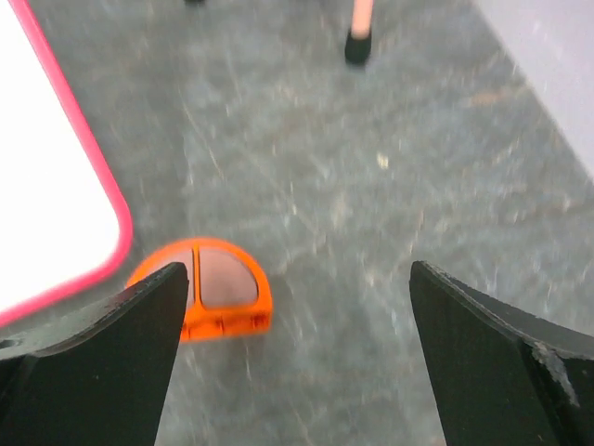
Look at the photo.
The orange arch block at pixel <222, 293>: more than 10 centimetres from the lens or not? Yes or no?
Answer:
yes
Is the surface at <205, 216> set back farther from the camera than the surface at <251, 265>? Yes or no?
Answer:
yes
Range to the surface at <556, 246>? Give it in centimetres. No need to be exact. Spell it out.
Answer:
twenty-four centimetres
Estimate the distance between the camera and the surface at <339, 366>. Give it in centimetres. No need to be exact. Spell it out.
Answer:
nineteen centimetres
